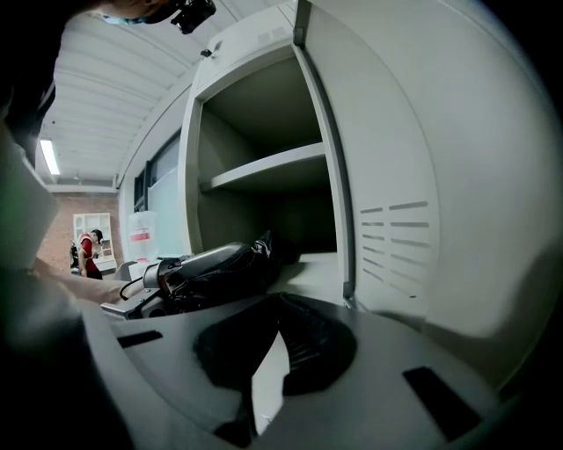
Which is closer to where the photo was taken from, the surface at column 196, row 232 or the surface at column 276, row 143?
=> surface at column 196, row 232
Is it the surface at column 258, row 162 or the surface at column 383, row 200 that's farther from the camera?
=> surface at column 258, row 162
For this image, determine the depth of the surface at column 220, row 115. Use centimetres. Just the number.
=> 28.2
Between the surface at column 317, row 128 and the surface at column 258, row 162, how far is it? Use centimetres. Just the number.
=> 34.7
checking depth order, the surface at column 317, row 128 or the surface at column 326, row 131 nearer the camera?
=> surface at column 326, row 131
